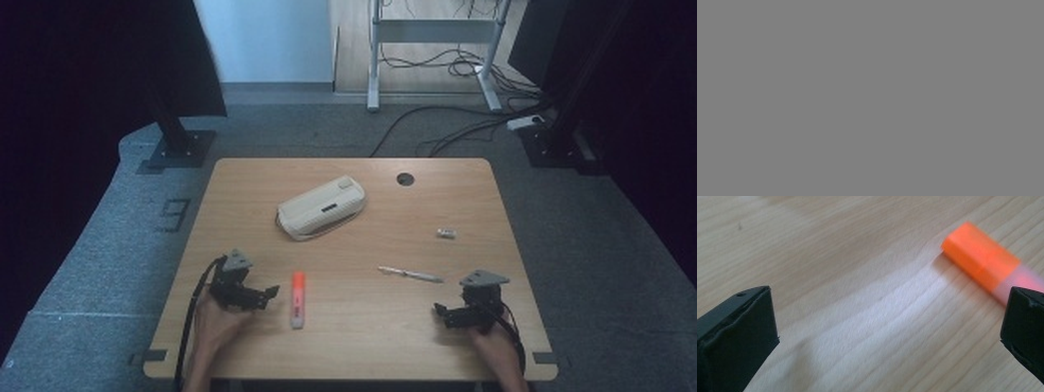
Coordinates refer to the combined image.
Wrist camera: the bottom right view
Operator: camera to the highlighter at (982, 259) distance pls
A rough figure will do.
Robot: Depth: 13 cm.
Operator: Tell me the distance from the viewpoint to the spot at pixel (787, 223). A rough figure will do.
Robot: Estimated at 15 cm.
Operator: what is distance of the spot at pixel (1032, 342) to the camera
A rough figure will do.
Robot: Around 7 cm.
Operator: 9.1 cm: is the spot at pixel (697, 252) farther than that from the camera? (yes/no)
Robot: Yes
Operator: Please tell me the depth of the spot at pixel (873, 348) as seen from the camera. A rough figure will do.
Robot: Close to 12 cm.
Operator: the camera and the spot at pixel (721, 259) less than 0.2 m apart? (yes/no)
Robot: Yes
